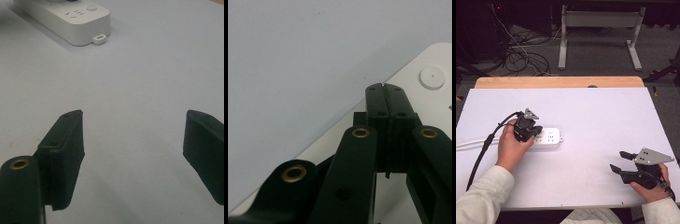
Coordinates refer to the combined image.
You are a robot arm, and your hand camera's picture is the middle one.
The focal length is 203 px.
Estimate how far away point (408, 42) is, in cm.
16.9
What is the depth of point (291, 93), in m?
0.15
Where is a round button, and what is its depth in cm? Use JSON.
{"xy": [431, 78], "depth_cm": 11.8}
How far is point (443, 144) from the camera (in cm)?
7.1
